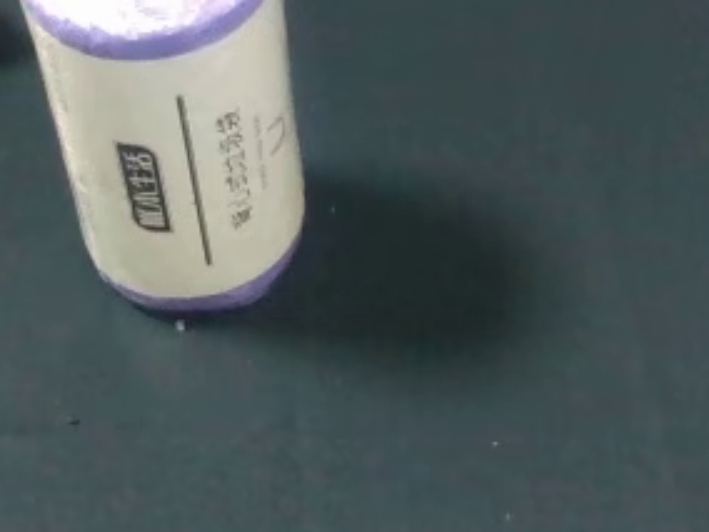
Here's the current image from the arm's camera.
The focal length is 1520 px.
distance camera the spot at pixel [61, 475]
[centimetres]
Approximately 41.5 cm.
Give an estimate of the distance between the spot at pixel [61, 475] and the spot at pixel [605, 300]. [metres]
Around 0.164 m, point to point.
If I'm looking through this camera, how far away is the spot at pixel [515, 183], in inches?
It's roughly 18.9 in from the lens.
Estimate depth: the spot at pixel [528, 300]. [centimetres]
Its depth is about 45.0 cm.
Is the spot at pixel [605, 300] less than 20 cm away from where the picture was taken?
No.
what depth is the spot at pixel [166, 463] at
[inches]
I'd estimate 16.4 in.
